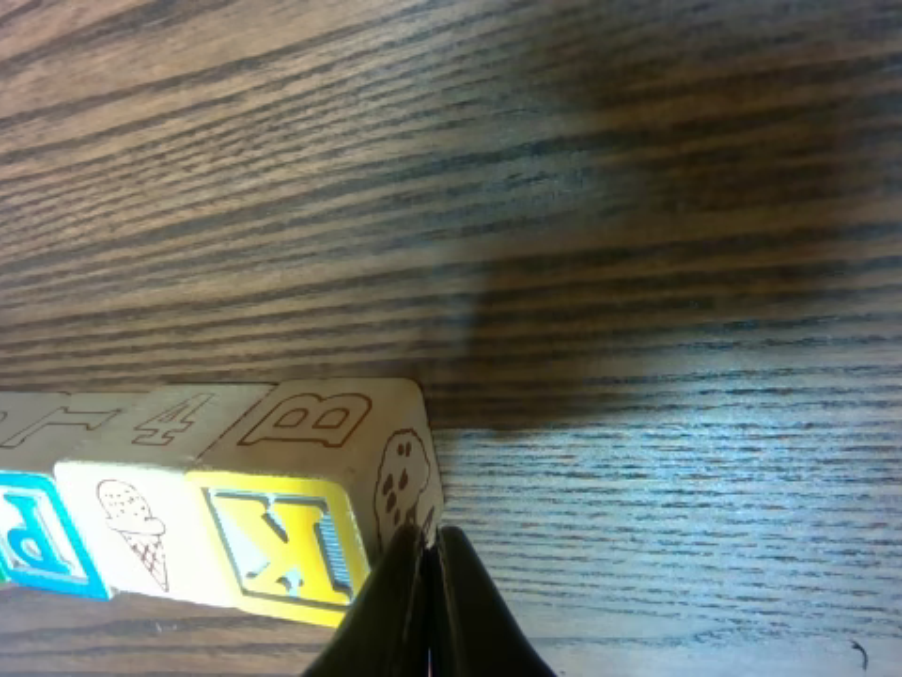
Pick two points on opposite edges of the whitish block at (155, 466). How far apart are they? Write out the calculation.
Physical size ≈ 3.9 cm
Endpoints: (133, 590), (170, 387)
Size in the image = √((170 − 133)² + (590 − 387)²) = 206 px
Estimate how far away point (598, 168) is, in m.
0.084
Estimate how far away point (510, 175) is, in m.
0.089
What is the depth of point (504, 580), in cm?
12.2
